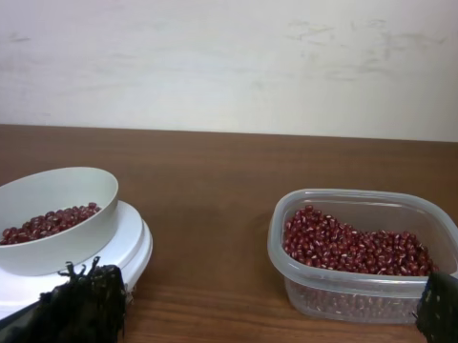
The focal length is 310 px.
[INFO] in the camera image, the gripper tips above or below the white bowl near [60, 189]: Below.
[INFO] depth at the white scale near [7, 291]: 9.9 in.
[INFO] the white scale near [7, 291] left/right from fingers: Left by 8.7 in.
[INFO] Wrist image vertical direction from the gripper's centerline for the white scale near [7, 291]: Down.
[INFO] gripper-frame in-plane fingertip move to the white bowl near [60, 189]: Left by 9.1 in and down by 3.2 in.
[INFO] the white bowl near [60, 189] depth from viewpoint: 12.8 in.
